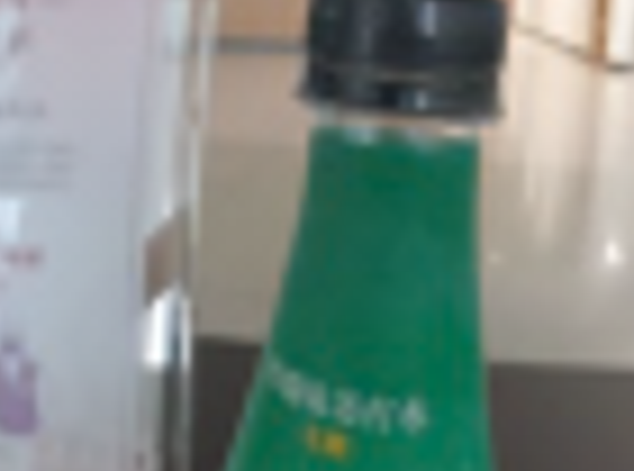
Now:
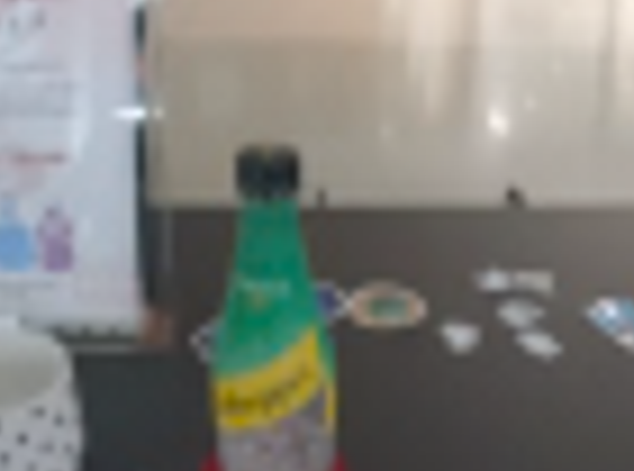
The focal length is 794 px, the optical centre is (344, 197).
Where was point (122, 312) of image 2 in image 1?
out of view
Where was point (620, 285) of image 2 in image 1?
out of view
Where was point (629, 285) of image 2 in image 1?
out of view
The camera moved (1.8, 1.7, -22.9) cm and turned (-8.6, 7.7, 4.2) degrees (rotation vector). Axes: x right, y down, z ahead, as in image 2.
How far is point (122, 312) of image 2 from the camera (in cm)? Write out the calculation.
Match in image 1: out of view, so can't triangulate
Estimated depth ≈ 56.7 cm
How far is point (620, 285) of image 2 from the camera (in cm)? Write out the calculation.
Match in image 1: out of view, so can't triangulate
Estimated depth ≈ 67.5 cm
